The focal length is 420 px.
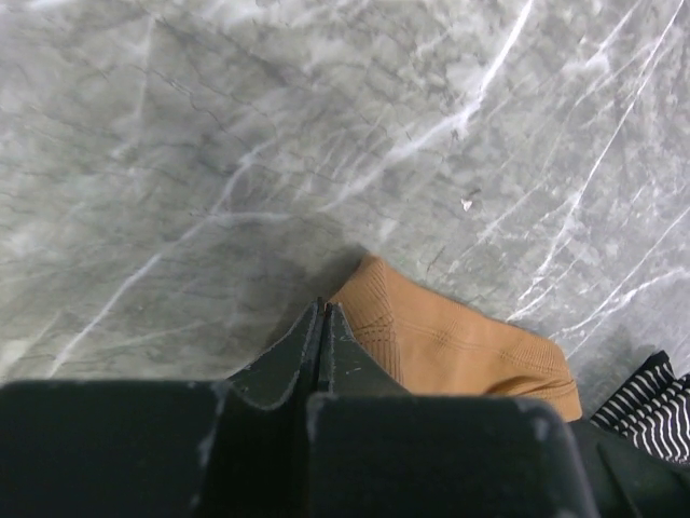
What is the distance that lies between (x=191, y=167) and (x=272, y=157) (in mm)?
28

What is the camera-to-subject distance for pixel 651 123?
25.1cm

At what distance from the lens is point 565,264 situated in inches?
10.80

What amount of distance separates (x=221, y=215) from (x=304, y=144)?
0.127ft

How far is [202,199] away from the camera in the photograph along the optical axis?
5.59 inches

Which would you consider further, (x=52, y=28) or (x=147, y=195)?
(x=147, y=195)

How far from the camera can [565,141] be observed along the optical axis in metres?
0.220

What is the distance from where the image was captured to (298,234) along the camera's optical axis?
166 millimetres

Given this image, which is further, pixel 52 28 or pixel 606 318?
pixel 606 318

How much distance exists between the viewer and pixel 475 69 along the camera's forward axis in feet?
0.565

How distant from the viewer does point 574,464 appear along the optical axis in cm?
3.1

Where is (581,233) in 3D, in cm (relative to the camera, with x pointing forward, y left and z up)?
(26.7, -15.2, 1.8)

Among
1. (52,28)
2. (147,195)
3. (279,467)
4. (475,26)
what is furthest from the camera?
(475,26)

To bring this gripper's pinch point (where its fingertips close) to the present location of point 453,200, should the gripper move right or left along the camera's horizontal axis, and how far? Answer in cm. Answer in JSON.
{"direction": "right", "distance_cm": 5.8}

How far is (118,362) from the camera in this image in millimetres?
153

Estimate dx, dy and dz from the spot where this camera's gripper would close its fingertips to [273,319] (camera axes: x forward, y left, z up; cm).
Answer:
(3.0, 2.4, -0.7)

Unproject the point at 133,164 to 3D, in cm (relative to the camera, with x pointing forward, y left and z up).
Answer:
(12.7, 6.4, 2.9)

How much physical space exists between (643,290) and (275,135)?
1.166ft

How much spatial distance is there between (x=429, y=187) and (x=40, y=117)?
0.142 metres

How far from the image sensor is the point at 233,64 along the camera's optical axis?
128 mm

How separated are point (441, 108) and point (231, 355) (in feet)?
0.442

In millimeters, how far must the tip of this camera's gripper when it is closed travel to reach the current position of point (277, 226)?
38

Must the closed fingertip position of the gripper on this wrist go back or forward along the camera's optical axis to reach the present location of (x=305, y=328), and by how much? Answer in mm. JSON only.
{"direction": "back", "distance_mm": 35}

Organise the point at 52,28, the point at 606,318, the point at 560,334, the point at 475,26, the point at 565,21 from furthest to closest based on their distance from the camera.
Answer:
1. the point at 606,318
2. the point at 560,334
3. the point at 565,21
4. the point at 475,26
5. the point at 52,28

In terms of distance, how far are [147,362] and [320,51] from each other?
0.129 meters

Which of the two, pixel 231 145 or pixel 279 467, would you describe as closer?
pixel 279 467

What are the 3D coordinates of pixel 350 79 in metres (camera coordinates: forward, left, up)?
(0.149, -0.003, 0.064)
